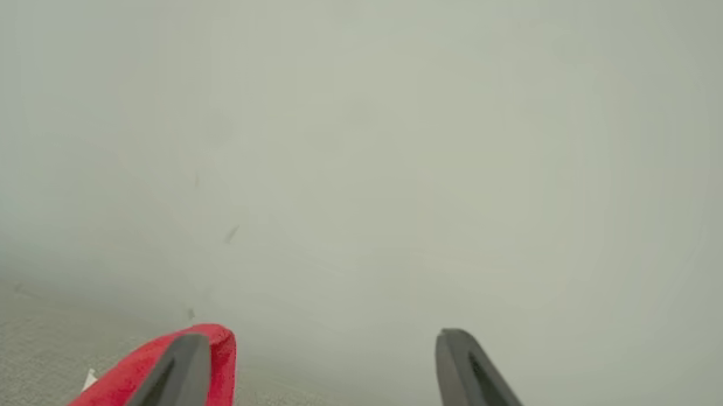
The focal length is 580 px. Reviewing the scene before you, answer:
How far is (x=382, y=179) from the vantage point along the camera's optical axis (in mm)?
423

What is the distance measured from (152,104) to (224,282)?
149mm

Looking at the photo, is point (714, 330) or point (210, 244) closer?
point (714, 330)

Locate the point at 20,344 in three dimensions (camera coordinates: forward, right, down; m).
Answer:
(0.294, -0.186, 0.075)

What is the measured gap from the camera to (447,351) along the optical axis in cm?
10.0

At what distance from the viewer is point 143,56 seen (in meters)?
0.433

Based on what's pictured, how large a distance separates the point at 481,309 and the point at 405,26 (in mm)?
207

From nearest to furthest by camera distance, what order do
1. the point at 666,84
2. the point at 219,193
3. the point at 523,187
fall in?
the point at 666,84
the point at 523,187
the point at 219,193

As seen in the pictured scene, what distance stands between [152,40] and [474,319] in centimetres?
31.2

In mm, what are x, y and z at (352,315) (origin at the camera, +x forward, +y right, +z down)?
(463, -7, 92)

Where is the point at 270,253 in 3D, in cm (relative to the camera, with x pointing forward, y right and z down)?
(46.2, -7.3, 4.1)

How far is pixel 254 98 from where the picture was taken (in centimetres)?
42.6

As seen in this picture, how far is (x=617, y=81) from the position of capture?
37.3 centimetres

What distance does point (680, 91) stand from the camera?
36.7 cm

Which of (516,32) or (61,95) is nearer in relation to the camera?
(516,32)

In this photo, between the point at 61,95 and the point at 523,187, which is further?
the point at 61,95

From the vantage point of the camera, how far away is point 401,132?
0.410 metres

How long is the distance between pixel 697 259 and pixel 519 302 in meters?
0.121

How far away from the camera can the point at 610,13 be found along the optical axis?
364 mm

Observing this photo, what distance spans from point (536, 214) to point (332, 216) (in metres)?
0.148

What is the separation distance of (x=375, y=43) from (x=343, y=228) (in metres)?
0.129

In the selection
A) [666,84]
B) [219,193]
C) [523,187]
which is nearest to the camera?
[666,84]

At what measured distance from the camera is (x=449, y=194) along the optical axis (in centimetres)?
41.6
